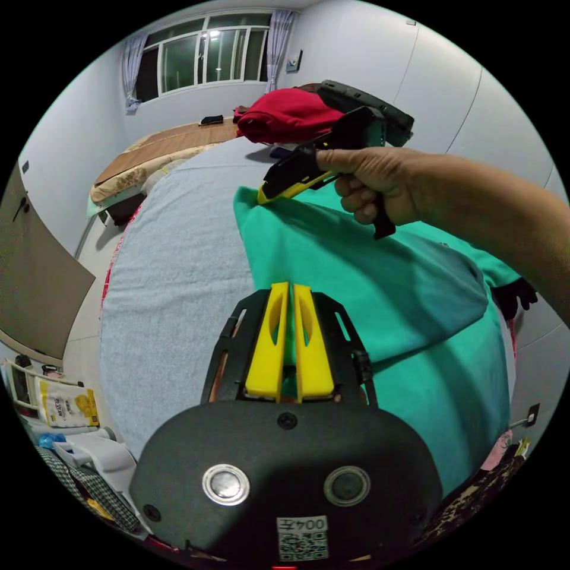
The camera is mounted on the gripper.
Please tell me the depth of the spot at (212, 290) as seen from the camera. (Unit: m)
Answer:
It's roughly 0.193 meters from the lens.
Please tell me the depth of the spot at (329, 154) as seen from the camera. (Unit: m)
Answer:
Around 0.126 meters.
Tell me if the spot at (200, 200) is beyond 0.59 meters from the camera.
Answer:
no
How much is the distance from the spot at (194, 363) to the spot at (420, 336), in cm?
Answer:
Roughly 29.0 centimeters.
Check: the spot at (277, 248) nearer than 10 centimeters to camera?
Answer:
no
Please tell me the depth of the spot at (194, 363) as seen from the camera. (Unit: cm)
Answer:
It's roughly 15.4 centimeters from the lens.
